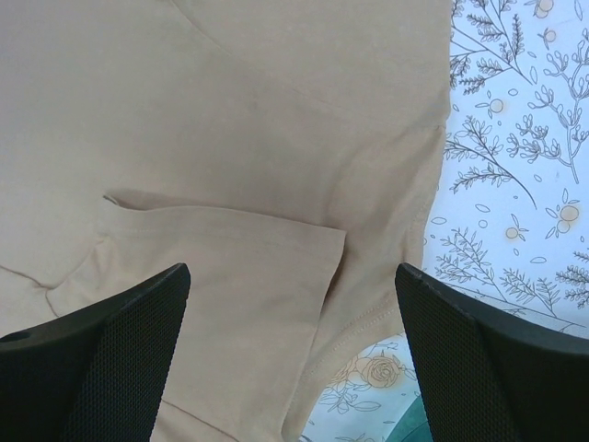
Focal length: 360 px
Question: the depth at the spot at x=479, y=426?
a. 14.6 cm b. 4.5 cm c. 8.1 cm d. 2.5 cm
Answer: c. 8.1 cm

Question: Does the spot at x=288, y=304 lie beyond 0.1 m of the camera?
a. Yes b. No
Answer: a. Yes

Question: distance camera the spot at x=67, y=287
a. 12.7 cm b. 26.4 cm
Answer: b. 26.4 cm

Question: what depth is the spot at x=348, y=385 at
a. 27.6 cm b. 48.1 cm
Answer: a. 27.6 cm

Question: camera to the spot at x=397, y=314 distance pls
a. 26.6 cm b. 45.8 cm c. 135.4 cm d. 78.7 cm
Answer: a. 26.6 cm

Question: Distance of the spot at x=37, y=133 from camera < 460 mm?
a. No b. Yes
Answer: b. Yes

